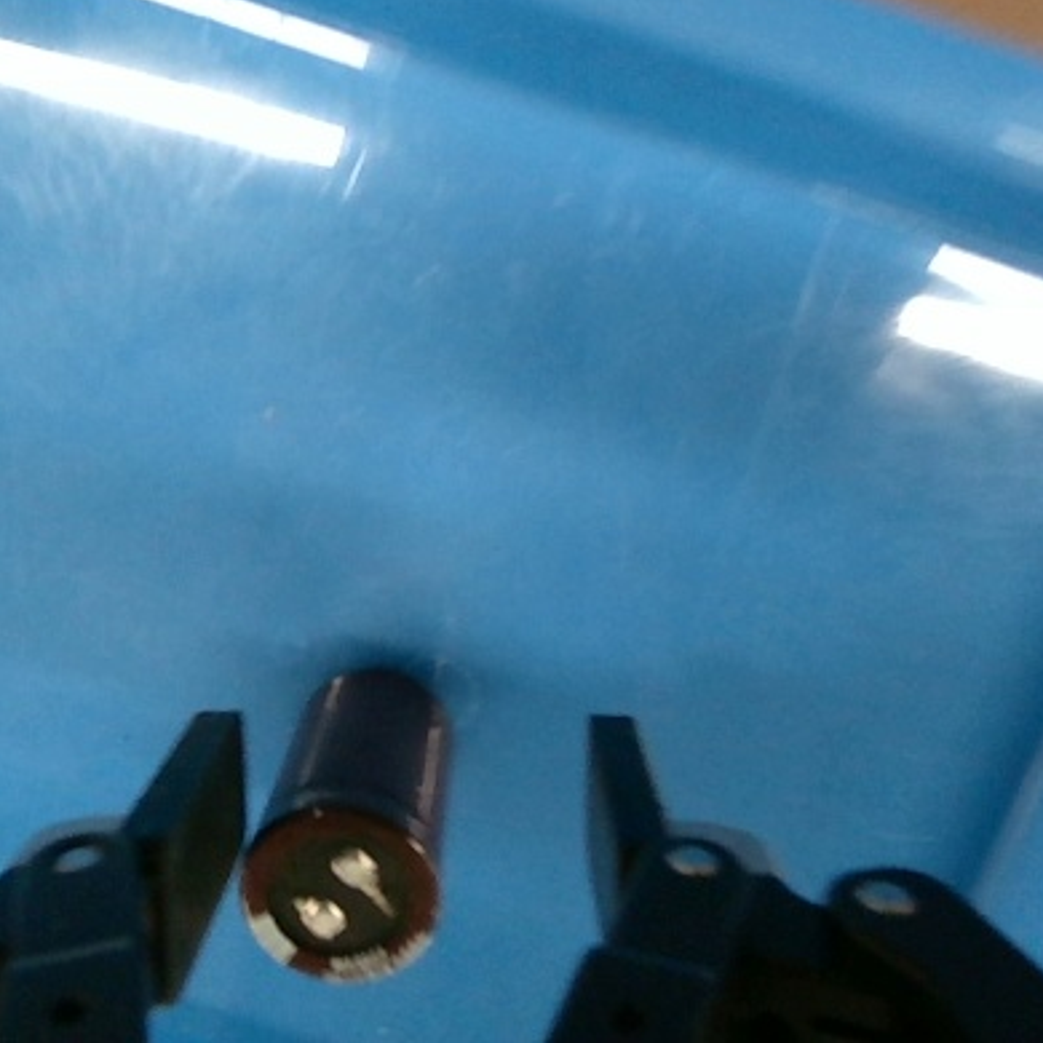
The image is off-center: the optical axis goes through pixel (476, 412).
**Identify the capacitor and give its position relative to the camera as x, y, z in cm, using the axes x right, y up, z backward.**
[-1.8, -5.9, -15.0]

